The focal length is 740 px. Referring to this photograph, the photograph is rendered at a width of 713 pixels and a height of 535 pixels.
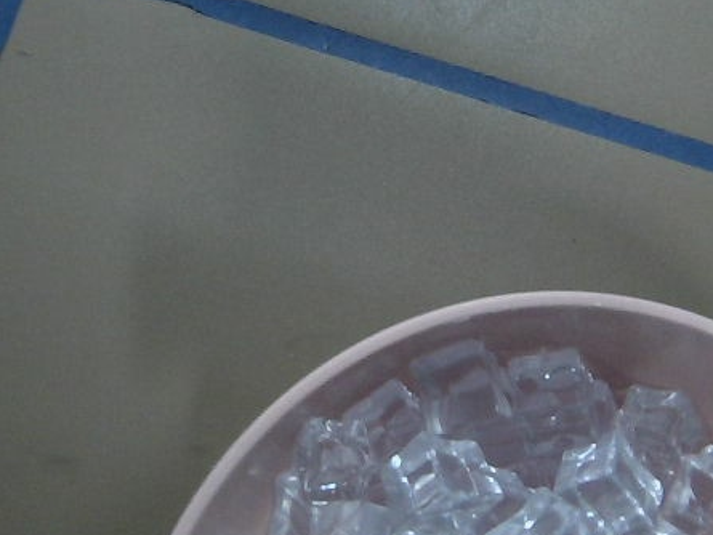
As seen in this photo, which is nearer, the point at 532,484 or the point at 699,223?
the point at 532,484

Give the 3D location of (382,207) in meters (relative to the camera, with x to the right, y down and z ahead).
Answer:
(0.009, -0.022, 0.270)

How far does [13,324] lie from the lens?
0.855 ft

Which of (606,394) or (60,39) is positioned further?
(60,39)

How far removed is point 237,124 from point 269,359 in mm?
86

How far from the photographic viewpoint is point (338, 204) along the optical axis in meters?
0.270

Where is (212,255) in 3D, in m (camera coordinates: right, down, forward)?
(-0.052, -0.004, 0.266)

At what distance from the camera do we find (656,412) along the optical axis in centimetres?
21.9

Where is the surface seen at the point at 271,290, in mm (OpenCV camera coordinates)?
(-31, 8, 266)

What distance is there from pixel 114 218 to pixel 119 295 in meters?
0.028

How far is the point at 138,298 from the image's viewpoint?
0.264m

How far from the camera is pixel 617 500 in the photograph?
0.701ft

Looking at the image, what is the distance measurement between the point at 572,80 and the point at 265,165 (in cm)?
11.9

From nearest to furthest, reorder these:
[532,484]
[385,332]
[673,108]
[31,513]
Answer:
[385,332] → [532,484] → [31,513] → [673,108]

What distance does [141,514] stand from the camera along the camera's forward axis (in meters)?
0.259

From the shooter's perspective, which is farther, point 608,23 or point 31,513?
point 608,23

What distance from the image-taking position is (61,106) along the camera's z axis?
26.6 cm

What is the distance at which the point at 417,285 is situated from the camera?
270 millimetres

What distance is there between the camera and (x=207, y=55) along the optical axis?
0.885 feet

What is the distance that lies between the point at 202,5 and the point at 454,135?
0.104m

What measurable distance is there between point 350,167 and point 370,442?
103 millimetres

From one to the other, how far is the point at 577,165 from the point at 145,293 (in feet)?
0.541

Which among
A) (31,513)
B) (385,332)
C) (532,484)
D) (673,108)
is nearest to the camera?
(385,332)
